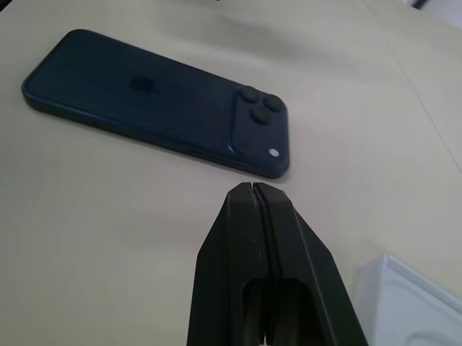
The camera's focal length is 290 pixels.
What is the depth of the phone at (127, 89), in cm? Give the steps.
Real size ~ 16.7 cm
Edge pixels: (40, 63), (288, 138)
Size in the image = sqrt((288 - 40)**2 + (138 - 63)**2) = 259 px
Distance from the camera = focal length * real size / size in the image = 290 * 16.7 / 259 = 18.7 cm
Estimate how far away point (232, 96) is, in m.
0.212
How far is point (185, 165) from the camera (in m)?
0.170
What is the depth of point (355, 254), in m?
0.166
